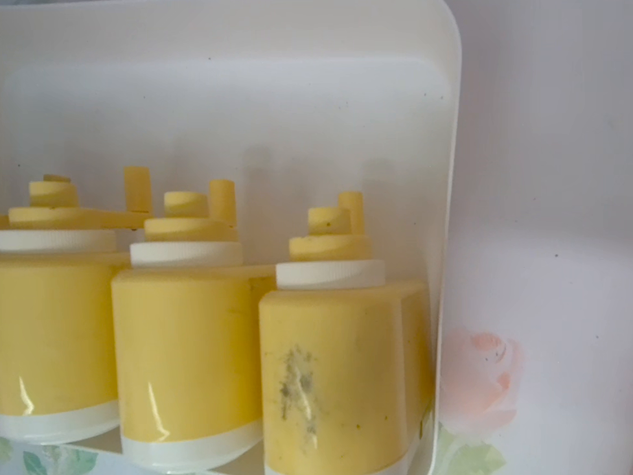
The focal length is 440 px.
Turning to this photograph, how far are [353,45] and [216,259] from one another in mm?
112

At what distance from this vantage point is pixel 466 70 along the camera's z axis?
0.618ft

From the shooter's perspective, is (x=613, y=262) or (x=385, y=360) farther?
(x=613, y=262)

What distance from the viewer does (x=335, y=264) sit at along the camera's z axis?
0.436 ft

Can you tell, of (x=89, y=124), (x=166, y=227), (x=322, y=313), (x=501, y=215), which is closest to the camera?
(x=322, y=313)

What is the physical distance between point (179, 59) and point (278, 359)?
17.3 cm

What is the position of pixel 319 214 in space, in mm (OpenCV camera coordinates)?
(2, -6, 145)

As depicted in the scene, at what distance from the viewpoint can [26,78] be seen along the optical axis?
0.288 m

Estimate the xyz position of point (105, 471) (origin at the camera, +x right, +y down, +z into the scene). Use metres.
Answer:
(-0.120, 0.129, 0.272)

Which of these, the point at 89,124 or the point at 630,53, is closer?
the point at 630,53

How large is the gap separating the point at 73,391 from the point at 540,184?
0.193 meters

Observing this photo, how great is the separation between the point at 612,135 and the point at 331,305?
0.446 feet

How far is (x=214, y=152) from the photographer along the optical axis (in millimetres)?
240

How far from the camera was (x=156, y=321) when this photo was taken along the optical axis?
149 mm

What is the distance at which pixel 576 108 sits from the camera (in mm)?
170

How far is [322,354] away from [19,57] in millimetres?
256

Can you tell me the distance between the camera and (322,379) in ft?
0.401

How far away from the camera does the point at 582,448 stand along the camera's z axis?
0.165 meters

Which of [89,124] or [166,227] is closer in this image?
[166,227]

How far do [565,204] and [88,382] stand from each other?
19.4cm

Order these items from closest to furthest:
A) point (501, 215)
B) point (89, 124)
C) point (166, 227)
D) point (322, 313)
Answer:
point (322, 313) → point (166, 227) → point (501, 215) → point (89, 124)

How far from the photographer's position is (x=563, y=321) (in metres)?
0.169

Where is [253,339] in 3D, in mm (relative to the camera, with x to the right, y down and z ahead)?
(-20, 33, 154)
